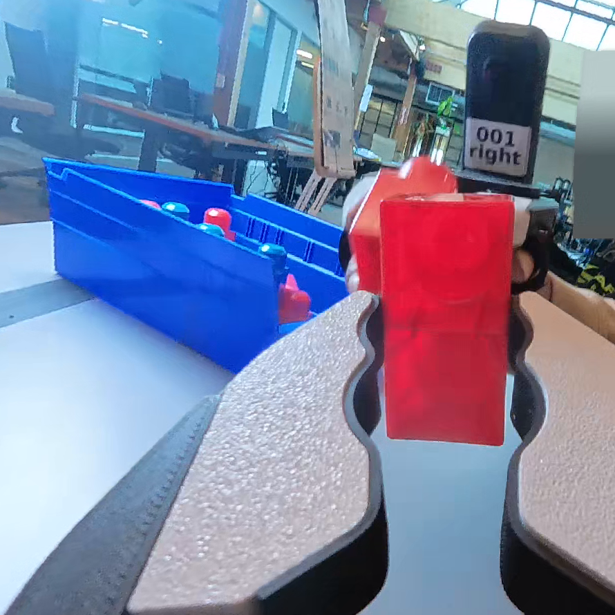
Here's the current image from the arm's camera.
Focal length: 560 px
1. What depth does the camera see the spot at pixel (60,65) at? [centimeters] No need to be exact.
581 cm.
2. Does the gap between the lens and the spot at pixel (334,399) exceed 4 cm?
Yes.
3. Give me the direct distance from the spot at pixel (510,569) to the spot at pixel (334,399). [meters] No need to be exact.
0.04 m.
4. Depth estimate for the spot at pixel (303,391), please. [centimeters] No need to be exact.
10 cm.
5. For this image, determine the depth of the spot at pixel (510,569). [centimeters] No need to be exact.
7 cm.
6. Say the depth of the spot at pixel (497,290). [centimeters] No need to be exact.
12 cm.
